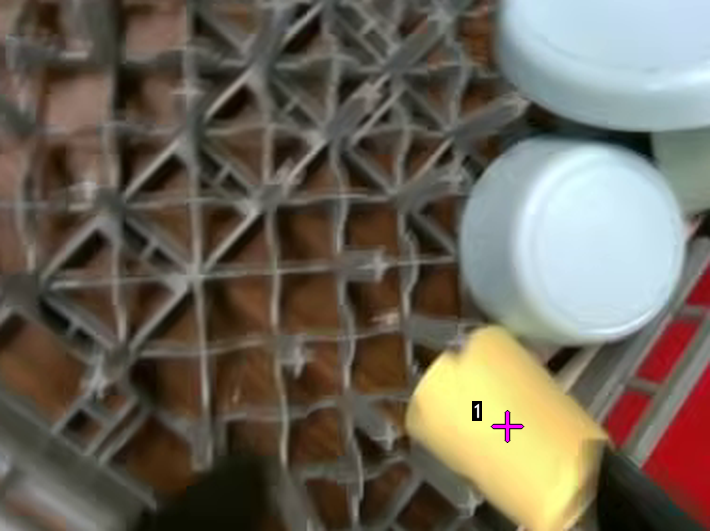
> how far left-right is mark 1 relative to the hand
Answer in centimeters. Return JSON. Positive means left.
{"left_cm": -3.6}
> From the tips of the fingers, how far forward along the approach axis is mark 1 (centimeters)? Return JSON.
{"value_cm": 14.6}
